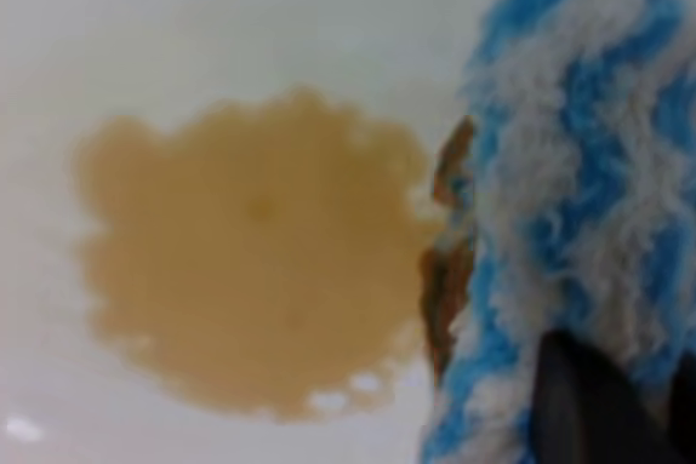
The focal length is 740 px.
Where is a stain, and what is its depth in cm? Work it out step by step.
Position in the image: (260, 242)
Edges: (87, 284), (433, 236)
Apparent size = √((433 − 87)² + (284 − 236)²) = 349 px
Physical size ≈ 9.1 cm
Distance from the camera = focal length × physical size ÷ apparent size = 740 × 9.1 ÷ 349 = 19.3 cm
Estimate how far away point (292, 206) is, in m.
0.191
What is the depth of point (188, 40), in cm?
18.0
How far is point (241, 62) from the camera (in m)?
0.182
